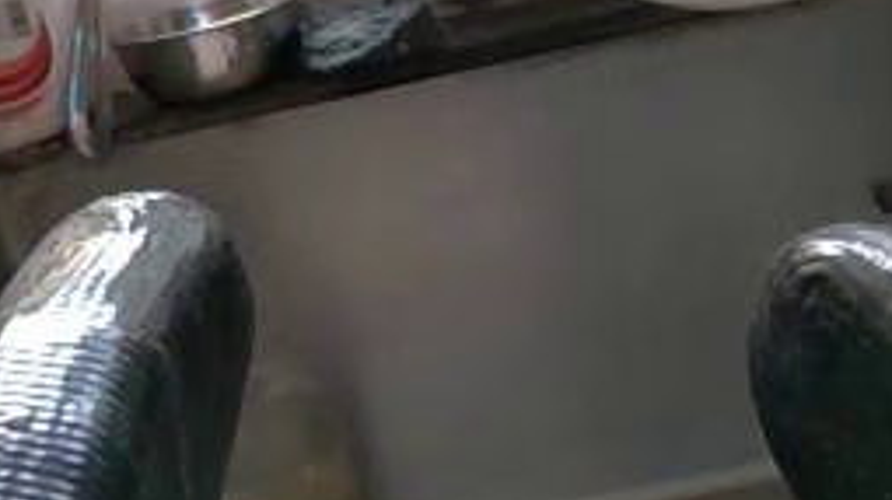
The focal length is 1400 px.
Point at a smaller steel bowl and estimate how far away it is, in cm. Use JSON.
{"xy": [211, 47], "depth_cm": 59.5}
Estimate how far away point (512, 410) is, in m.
0.647
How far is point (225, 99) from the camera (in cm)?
60.6
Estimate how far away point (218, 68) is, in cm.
59.8
